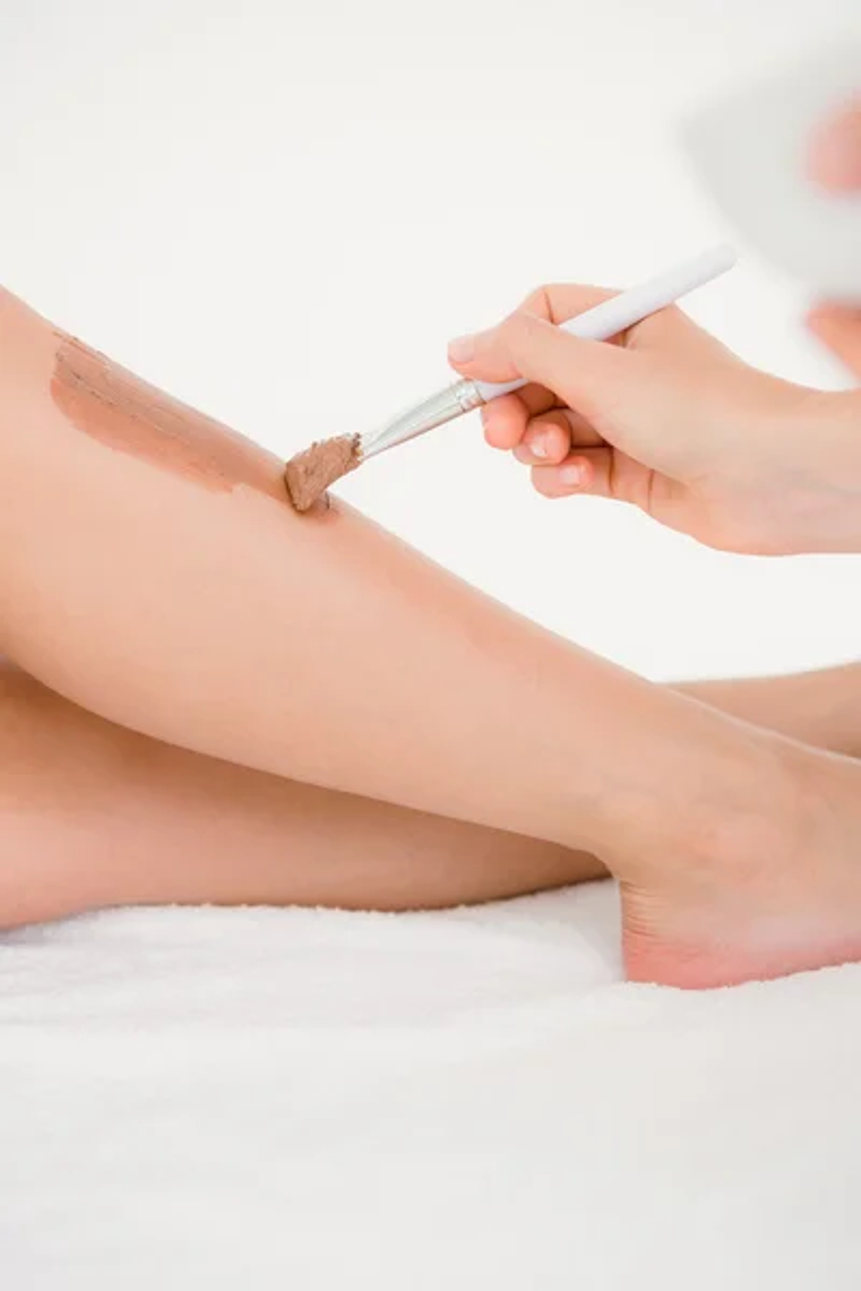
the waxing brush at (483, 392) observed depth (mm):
769
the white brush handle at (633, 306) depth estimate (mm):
756
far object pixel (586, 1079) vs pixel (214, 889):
pixel (214, 889)
